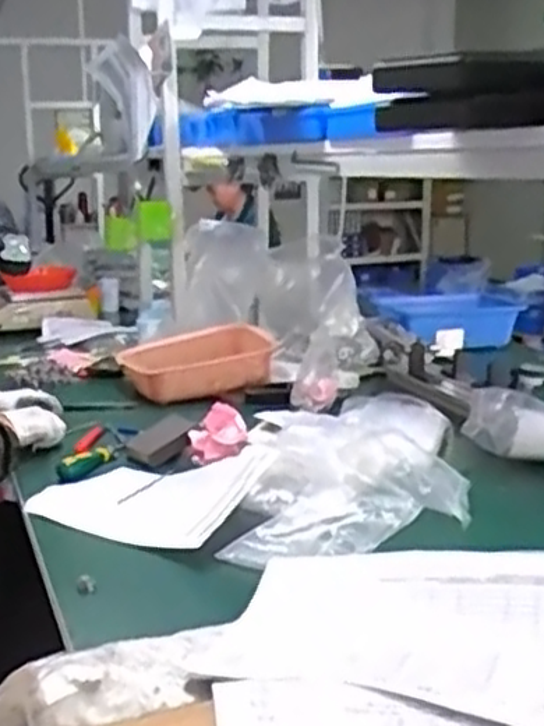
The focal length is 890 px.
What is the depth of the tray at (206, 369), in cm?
171.8
